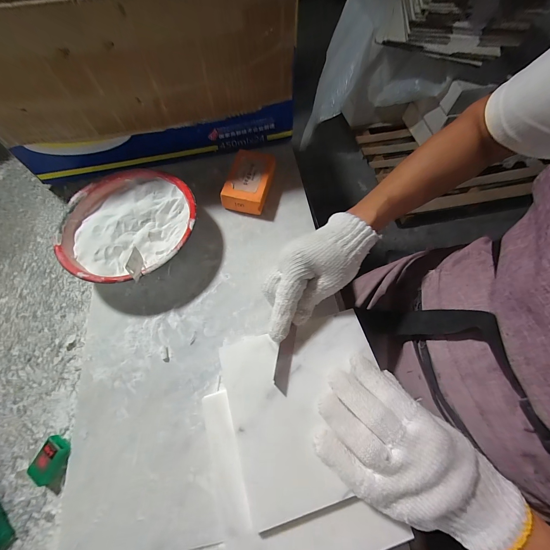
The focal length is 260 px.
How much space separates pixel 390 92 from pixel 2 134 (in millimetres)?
1369

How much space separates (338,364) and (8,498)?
347mm

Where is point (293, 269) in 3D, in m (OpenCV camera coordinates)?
(0.018, -0.005, 0.250)

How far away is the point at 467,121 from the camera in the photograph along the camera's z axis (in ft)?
0.909

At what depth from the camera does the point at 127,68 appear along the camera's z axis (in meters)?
0.292

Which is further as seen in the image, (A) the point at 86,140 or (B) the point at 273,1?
(A) the point at 86,140

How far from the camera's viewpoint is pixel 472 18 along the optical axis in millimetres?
827

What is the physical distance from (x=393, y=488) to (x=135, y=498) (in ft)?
0.755

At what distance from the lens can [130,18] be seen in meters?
0.259

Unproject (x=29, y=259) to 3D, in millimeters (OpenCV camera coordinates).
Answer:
(-348, -22, 366)

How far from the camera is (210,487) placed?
0.243 m

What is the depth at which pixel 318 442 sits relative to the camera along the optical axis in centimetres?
22.3

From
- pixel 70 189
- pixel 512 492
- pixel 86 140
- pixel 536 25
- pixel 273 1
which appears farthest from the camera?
pixel 536 25

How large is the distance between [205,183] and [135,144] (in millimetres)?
110

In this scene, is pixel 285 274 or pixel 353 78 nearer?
pixel 285 274

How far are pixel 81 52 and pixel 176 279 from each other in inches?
10.22

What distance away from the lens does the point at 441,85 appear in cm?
104.6

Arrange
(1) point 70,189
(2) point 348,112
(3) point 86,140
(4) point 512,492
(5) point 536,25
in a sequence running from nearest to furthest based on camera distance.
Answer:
(4) point 512,492 < (3) point 86,140 < (1) point 70,189 < (5) point 536,25 < (2) point 348,112

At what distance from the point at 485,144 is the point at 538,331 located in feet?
0.685

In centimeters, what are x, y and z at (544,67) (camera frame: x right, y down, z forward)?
(22.9, -17.7, 21.9)

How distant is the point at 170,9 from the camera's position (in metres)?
0.262

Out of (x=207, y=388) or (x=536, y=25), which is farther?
(x=536, y=25)

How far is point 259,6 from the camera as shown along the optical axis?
281mm
